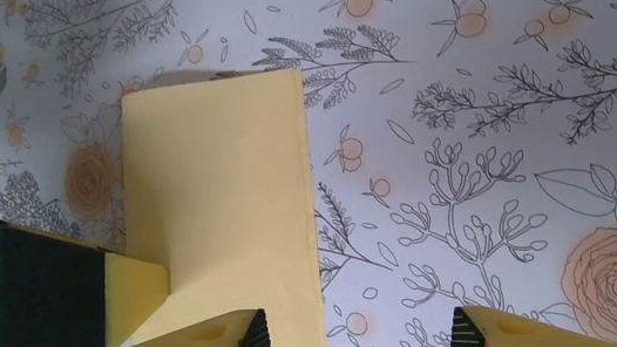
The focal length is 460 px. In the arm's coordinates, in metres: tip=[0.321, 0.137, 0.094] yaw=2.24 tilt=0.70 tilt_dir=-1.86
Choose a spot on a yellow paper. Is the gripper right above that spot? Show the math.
Yellow paper: at (219, 195)
Going straight down, the gripper lands at: (455, 274)
Gap right in the picture ~ -0.105 m
Gap up in the picture ~ 0.030 m
Picture right, in the arm's axes = (cos(yaw), sin(yaw)) = (cos(2.24), sin(2.24)) = (-0.620, 0.784)
Picture up, in the arm's axes = (-sin(yaw), cos(yaw)) = (-0.784, -0.620)
Move = gap right * picture right + gap up * picture up = -0.105 * (-0.620, 0.784) + 0.030 * (-0.784, -0.620) = (0.042, -0.101) m
Target = tip + move = (0.321, 0.137) + (0.042, -0.101) = (0.363, 0.036) m
Distance to move = sqrt(0.042**2 + (-0.101)**2) = 0.109 m
Lined up (within 0.02 m)? 0.109 >= 0.02, so no
